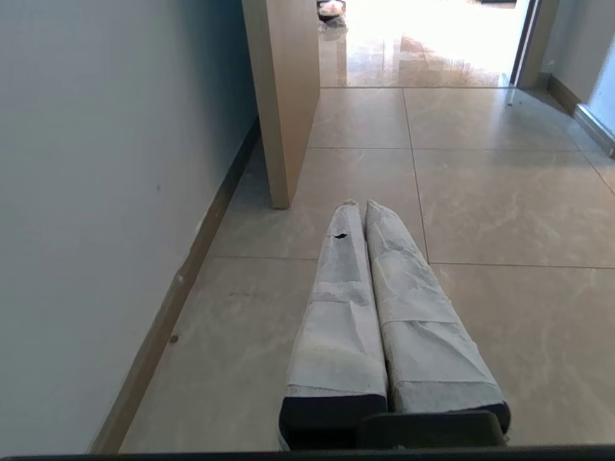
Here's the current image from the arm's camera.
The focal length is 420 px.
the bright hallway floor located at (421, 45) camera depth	253 centimetres
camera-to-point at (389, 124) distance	171 centimetres
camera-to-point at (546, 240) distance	111 centimetres
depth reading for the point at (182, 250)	103 centimetres
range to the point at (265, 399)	81 centimetres
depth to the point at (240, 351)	90 centimetres
